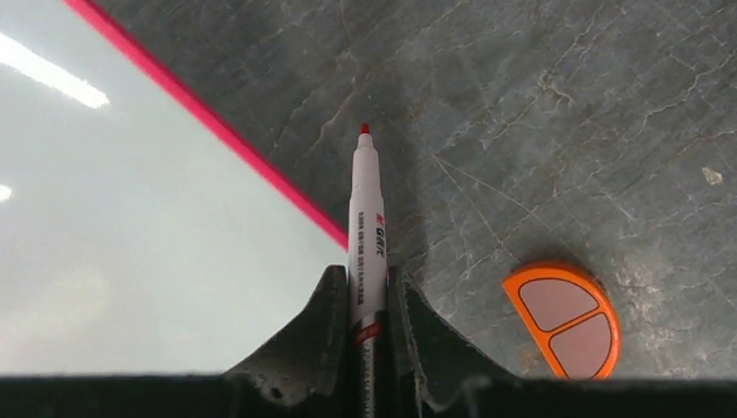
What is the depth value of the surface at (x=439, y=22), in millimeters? about 298 millimeters
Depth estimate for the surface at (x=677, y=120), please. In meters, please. about 0.258 meters
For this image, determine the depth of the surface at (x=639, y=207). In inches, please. about 10.4 inches
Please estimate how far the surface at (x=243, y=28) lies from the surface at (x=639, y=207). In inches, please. about 9.9 inches
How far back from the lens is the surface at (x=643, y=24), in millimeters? about 261 millimeters
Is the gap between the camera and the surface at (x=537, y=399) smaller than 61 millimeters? yes
